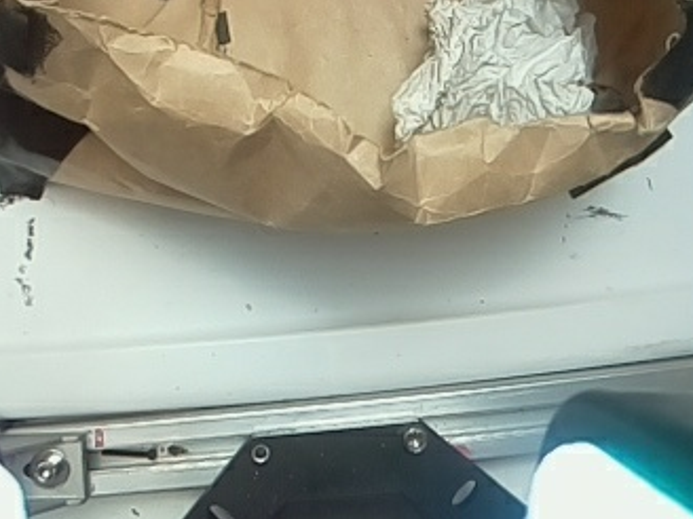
Give me the depth of the spot at pixel [176, 347]. Roughly is fine.
28 centimetres.
Can you estimate how far the spot at pixel [176, 347] is from the spot at pixel [298, 338]? Roughly is fine.
5 centimetres.
What's the depth of the white worktop at [307, 298] in this frame? Roughly is fine.
28 centimetres.
Report the depth value at the spot at pixel [413, 332]. Roughly is fine.
29 centimetres.
